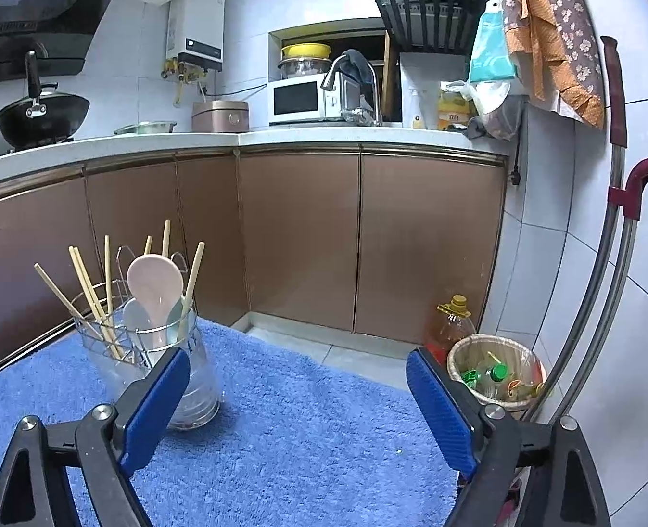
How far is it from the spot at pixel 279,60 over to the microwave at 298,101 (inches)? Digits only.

14.3

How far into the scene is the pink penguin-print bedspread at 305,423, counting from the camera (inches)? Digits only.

Pink penguin-print bedspread not visible

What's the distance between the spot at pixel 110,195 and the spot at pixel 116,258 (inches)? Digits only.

6.0

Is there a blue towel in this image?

Yes

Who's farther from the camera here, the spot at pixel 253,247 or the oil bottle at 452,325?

spot at pixel 253,247

